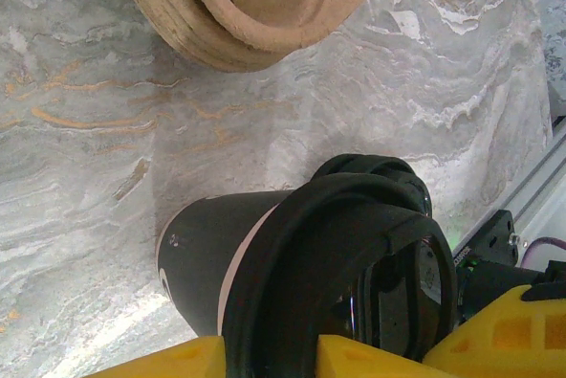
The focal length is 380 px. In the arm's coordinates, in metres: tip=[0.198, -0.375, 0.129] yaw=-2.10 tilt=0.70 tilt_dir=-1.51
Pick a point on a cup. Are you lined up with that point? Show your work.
Cup: pixel (198, 261)
Where the gripper would land if it went straight down: (269, 356)
Offset right in the picture ~ 0.004 m
Offset up in the picture ~ 0.014 m
Picture right, in the arm's axes = (cos(yaw), sin(yaw)) = (cos(-2.10), sin(-2.10)) = (-0.505, -0.863)
Picture up, in the arm's axes = (-sin(yaw), cos(yaw)) = (0.863, -0.505)
Move = offset right * picture right + offset up * picture up = 0.004 * (-0.505, -0.863) + 0.014 * (0.863, -0.505) = (0.010, -0.011) m
New position = tip + move = (0.198, -0.375) + (0.010, -0.011) = (0.208, -0.386) m
Length of the move = sqrt(0.010**2 + (-0.011)**2) = 0.015 m
Lined up (within 0.02 m)? 0.015 < 0.02, so yes
